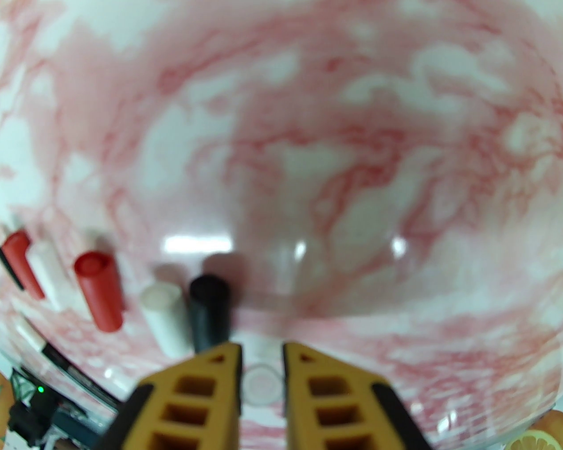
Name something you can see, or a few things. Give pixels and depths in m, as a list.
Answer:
- pale cap (261, 383): 0.134 m
- black cap (210, 308): 0.088 m

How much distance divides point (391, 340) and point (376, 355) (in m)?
0.011

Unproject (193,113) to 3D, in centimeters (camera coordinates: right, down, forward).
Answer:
(-2.2, -2.9, 7.0)

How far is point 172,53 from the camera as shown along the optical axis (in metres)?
0.062

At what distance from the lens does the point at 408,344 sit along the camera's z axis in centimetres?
10.6

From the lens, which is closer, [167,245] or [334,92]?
[334,92]

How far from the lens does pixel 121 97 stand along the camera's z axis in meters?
0.069

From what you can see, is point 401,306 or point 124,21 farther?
point 401,306

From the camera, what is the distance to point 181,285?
4.07 inches

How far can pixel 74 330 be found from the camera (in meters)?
0.150

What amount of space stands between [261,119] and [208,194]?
27 millimetres

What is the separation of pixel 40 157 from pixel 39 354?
30.0 cm

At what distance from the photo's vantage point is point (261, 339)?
11.3 centimetres

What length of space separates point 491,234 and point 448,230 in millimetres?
18

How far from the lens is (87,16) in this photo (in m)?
0.055

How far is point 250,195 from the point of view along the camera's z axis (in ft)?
0.264

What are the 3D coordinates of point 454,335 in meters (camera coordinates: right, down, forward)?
(0.074, 0.047, 0.101)
